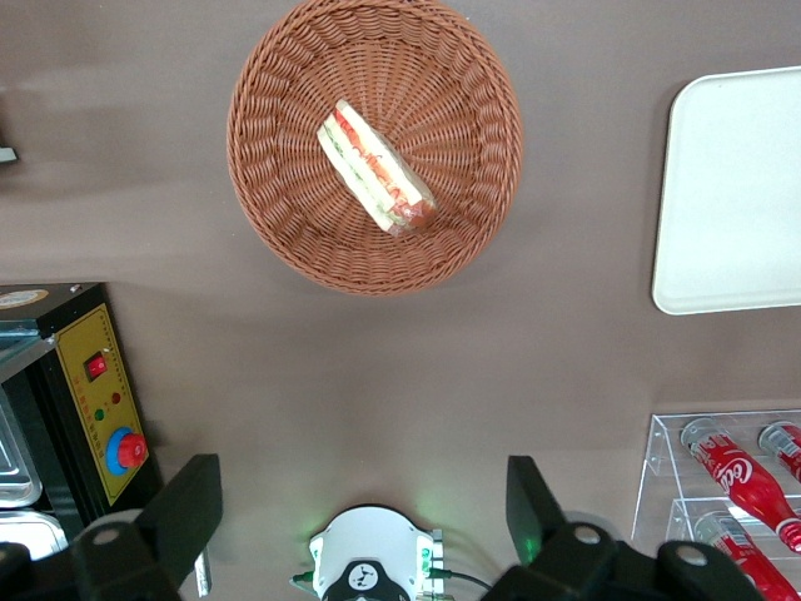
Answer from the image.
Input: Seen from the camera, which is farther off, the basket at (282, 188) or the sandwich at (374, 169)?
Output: The basket.
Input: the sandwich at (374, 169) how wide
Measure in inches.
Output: Around 2.1 inches, I'd say.
